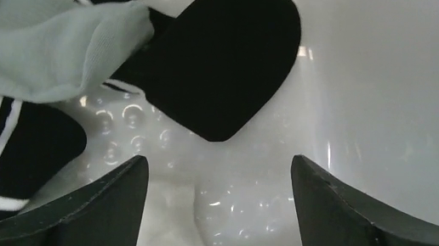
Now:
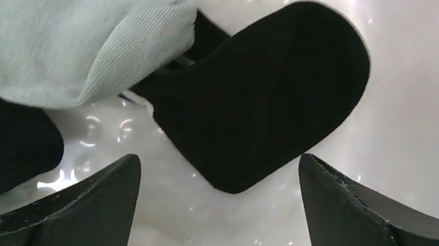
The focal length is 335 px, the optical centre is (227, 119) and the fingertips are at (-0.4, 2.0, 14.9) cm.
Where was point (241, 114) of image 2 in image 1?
[207, 76]
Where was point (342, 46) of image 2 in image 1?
[268, 1]
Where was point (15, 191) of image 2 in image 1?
[60, 176]
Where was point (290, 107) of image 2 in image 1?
[245, 61]
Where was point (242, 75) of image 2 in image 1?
[196, 45]
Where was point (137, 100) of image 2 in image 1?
[131, 89]
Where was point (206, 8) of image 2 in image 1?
[161, 6]
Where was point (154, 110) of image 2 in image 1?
[145, 94]
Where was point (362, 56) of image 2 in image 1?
[288, 5]
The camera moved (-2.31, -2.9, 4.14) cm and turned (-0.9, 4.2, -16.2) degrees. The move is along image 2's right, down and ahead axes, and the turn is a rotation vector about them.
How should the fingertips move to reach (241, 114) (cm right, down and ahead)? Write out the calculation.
Match in image 1: (207, 76)
Lens distortion: small
Corrected for the turn = (207, 76) rotated by (0.9, -4.2, 16.2) degrees = (196, 63)
Parallax in y = 63 - 114 = -51 px
Pixels from centre = 63 - 119 = -56 px
Depth = (focal length * move down - pixels from centre * move ahead) / parallax = (335 * (-2.9) - (-56) * 4.14) / (-51) = (-971.5 - (-231.84)) / (-51) = -739.66 / (-51) = 14.5 cm
Right of the camera = (x - centre x) * depth / focal length = (241 - 227) * 14.5 / 335 = 0.6 cm
Down from the camera = (y - centre y) * depth / focal length = (114 - 119) * 14.5 / 335 = -0.2 cm
From the fingertips = (right, down, depth) - fingertips = (0.6, -0.2, 14.5) - (-0.4, 2.0, 14.9) = (1.0, -2.2, -0.4) cm
Between the fingers? maybe
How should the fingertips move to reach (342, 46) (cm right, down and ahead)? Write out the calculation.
Match in image 1: (268, 1)
Lens distortion: small
Corrected for the turn = (268, 1) rotated by (0.9, -4.2, 16.2) degrees = (276, 9)
Parallax in x = 276 - 342 = -66 px
Pixels from centre = 276 - 227 = 49 px
Depth = (focal length * move right - pixels from centre * move ahead) / parallax = (335 * (-2.31) - 49 * 4.14) / (-66) = (-773.85 - 202.86) / (-66) = -976.71 / (-66) = 14.8 cm
Right of the camera = (x - centre x) * depth / focal length = (342 - 227) * 14.8 / 335 = 5.1 cm
Down from the camera = (y - centre y) * depth / focal length = (46 - 119) * 14.8 / 335 = -3.2 cm
From the fingertips = (right, down, depth) - fingertips = (5.1, -3.2, 14.8) - (-0.4, 2.0, 14.9) = (5.5, -5.2, -0.1) cm
Between the fingers? no
